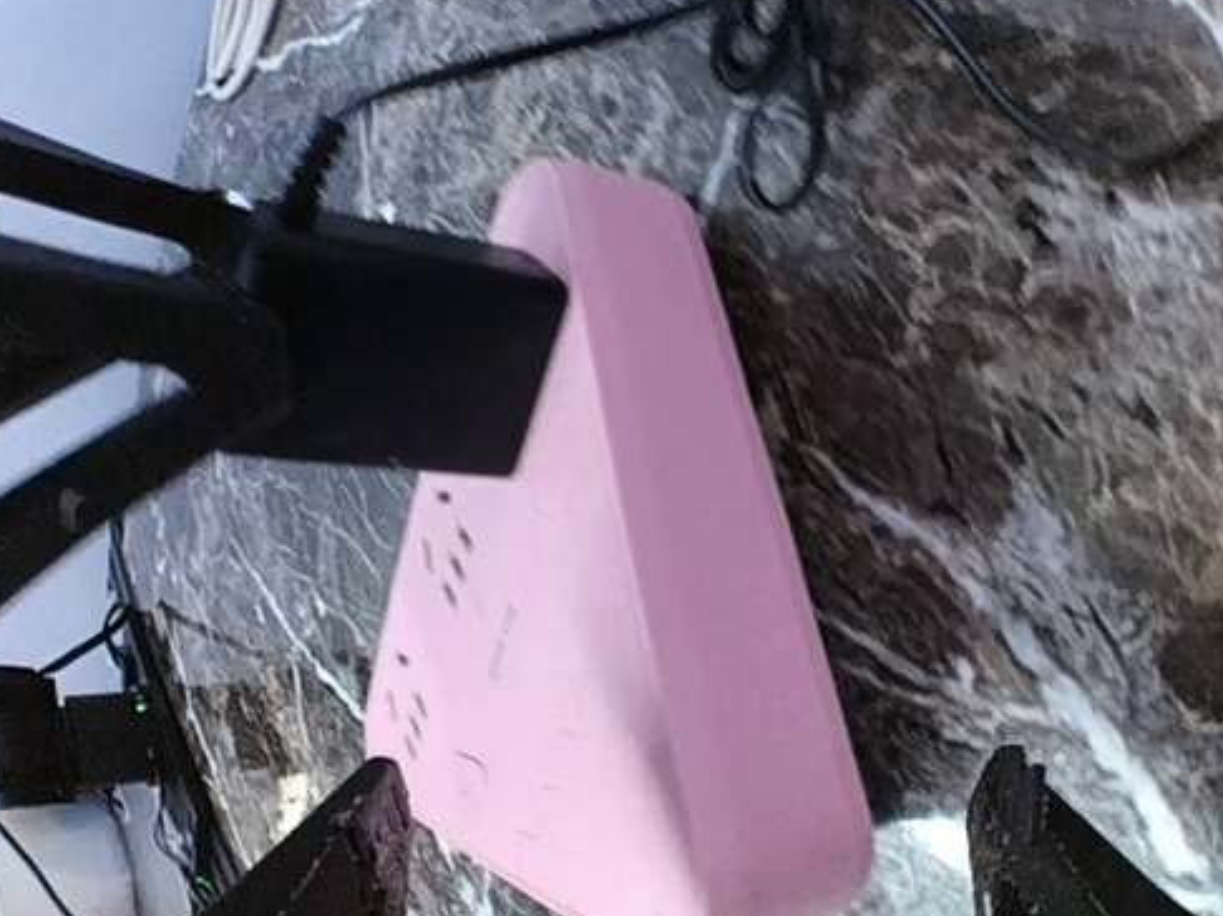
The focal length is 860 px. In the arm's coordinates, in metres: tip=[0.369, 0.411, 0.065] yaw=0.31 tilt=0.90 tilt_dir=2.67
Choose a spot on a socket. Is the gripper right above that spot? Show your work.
Socket: at (622, 622)
Where the gripper would land: (717, 795)
Gap right in the image ≈ -0.015 m
Gap up in the image ≈ 0.022 m
Image right, in the arm's axes = (cos(yaw), sin(yaw)) = (cos(0.31), sin(0.31)) = (0.952, 0.305)
Image up, in the arm's axes = (-sin(yaw), cos(yaw)) = (-0.305, 0.952)
Move = gap right × image right + gap up × image up = -0.015 × (0.952, 0.305) + 0.022 × (-0.305, 0.952) = (-0.021, 0.016) m
Goal = tip + move = (0.369, 0.411) + (-0.021, 0.016) = (0.348, 0.427) m
Length of the move = √((-0.021)² + 0.016²) = 0.026 m
Lined up (within 0.02 m)? 0.026 ≥ 0.02, so no
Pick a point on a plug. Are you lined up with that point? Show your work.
Plug: at (396, 356)
Where the gripper would land: (717, 795)
Gap right in the image ≈ -0.047 m
Gap up in the image ≈ 0.058 m
Image right, in the arm's axes = (cos(yaw), sin(yaw)) = (cos(0.31), sin(0.31)) = (0.952, 0.305)
Image up, in the arm's axes = (-sin(yaw), cos(yaw)) = (-0.305, 0.952)
Move = gap right × image right + gap up × image up = -0.047 × (0.952, 0.305) + 0.058 × (-0.305, 0.952) = (-0.062, 0.041) m
Goal = tip + move = (0.369, 0.411) + (-0.062, 0.041) = (0.307, 0.452) m
Length of the move = √((-0.062)² + 0.041²) = 0.074 m
Lined up (within 0.02 m)? 0.074 ≥ 0.02, so no
